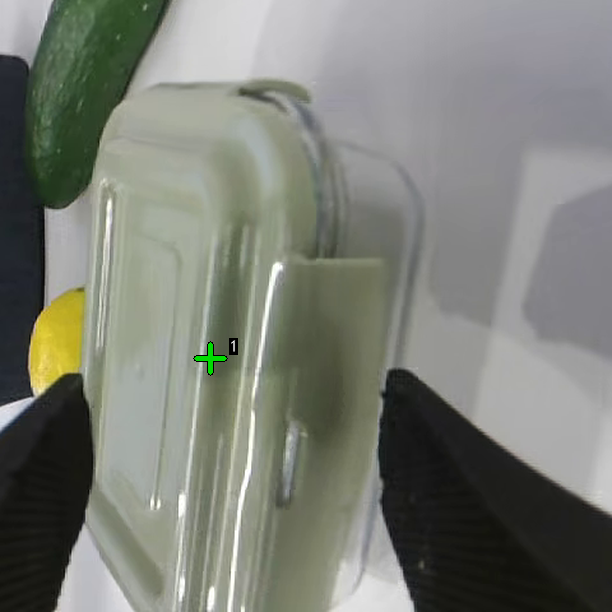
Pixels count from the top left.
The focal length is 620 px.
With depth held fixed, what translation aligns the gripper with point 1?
Left: 0.4 centimetres and up: 0.8 centimetres.
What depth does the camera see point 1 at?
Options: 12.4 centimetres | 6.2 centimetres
12.4 centimetres
